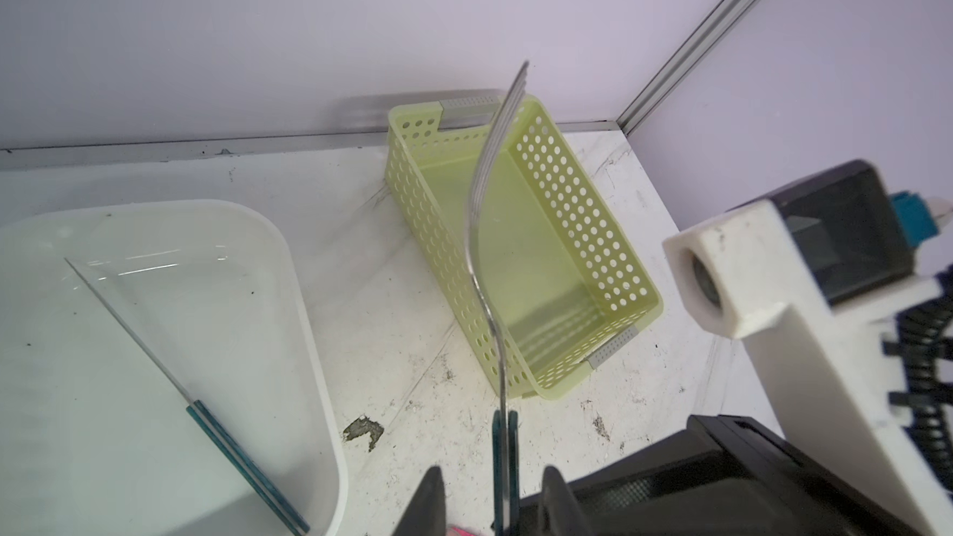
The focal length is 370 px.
Which half of the frame is the worse place to drop a tool that must not touch the teal-handled knife at (234, 450), left or right?
Answer:
left
Which way, left or right, should a helper shove the teal-handled knife at (234, 450), as seen by the camera, so the gap between it and the gripper grows?
Answer:
left
